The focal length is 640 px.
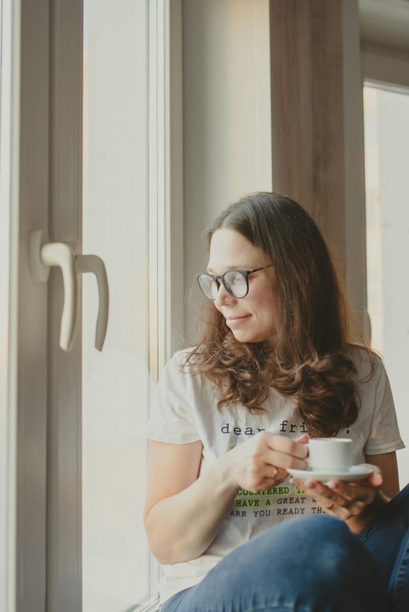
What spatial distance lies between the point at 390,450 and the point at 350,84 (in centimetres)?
112

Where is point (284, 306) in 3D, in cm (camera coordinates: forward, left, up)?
(122, -15, 0)

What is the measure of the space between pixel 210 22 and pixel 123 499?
4.03 feet

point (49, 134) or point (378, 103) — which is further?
point (378, 103)

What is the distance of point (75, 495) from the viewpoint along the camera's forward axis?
1060mm

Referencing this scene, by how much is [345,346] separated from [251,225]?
1.08 ft

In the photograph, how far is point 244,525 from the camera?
1.11m

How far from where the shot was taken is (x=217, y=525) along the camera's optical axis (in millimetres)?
1065

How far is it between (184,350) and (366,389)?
0.37 meters

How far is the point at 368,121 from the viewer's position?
88.0 inches

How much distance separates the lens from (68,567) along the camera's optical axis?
103 cm

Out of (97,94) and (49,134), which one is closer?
(49,134)

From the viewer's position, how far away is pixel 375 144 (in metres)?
2.30

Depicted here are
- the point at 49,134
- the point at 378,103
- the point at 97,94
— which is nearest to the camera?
the point at 49,134

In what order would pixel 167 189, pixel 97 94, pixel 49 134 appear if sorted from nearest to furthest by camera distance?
1. pixel 49 134
2. pixel 97 94
3. pixel 167 189

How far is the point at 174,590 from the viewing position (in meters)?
1.11

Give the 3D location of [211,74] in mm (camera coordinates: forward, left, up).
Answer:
(1688, -18, 615)

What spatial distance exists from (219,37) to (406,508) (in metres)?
1.26

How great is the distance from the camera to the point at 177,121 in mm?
1615

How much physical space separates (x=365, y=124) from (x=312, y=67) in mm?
533

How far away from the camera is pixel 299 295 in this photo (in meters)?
1.23

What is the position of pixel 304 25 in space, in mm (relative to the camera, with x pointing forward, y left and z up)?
(1733, -271, 764)
